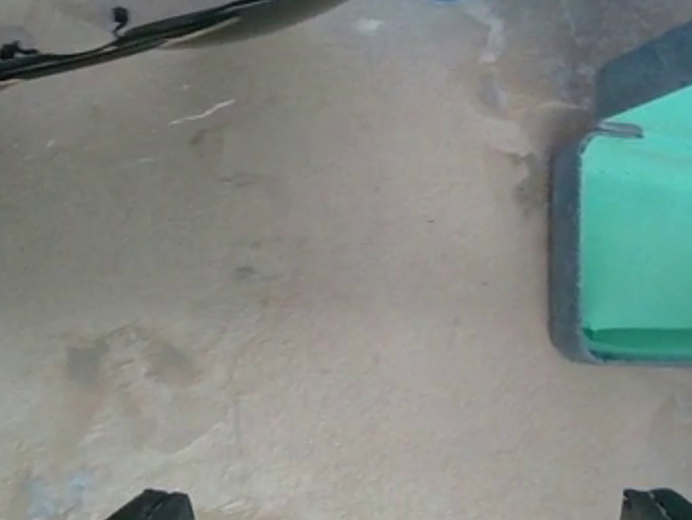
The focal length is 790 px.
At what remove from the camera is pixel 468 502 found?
212mm

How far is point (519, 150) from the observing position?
0.752ft

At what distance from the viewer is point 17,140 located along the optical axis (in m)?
0.19

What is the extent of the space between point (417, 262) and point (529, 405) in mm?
52

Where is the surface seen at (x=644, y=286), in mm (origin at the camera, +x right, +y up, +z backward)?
(91, -8, -235)

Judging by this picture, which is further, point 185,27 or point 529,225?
point 529,225

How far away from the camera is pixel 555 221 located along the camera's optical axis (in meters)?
0.23

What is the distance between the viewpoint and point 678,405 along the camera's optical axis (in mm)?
236

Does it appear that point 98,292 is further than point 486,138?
No

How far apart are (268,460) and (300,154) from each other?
0.08m

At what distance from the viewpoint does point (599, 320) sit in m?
0.23

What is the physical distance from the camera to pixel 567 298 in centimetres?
21.7

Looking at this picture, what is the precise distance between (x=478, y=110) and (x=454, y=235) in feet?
0.12

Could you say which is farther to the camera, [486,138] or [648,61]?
[486,138]

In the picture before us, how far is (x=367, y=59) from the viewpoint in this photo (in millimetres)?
218

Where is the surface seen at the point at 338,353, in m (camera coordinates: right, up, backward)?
(-0.002, -0.024, -0.206)

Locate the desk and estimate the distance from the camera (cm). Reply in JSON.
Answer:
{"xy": [294, 353], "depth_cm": 20.3}

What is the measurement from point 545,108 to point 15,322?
0.510 ft
